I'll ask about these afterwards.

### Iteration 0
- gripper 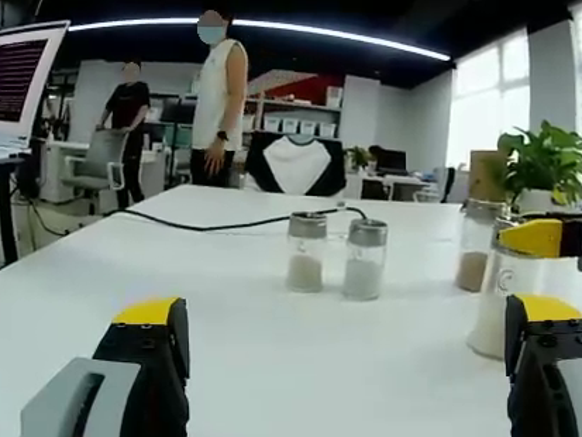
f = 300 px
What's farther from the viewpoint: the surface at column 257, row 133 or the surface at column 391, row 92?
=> The surface at column 391, row 92.
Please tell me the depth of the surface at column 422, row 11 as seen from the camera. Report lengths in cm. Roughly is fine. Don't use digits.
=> Two hundred fifty-three centimetres.
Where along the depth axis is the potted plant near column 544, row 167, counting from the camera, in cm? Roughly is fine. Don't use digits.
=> Sixty-four centimetres.
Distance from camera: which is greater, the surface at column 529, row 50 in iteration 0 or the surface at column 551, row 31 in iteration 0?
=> The surface at column 529, row 50 in iteration 0.

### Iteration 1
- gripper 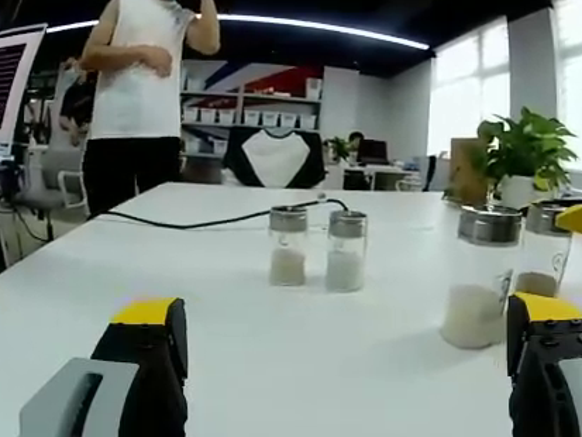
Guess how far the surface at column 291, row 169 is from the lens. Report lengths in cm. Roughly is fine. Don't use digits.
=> One hundred thirty-six centimetres.
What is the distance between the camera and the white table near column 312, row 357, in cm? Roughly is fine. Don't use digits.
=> Twenty-two centimetres.
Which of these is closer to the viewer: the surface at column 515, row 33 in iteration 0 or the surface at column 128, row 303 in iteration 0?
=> The surface at column 128, row 303 in iteration 0.
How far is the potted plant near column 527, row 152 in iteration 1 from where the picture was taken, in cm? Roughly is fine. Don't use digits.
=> Sixty-eight centimetres.
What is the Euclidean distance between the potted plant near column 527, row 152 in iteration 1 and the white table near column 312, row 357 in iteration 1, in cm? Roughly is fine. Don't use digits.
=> Eighty-nine centimetres.
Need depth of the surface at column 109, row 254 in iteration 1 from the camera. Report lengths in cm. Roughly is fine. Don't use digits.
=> Thirty-eight centimetres.
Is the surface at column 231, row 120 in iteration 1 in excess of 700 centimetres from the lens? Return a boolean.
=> False
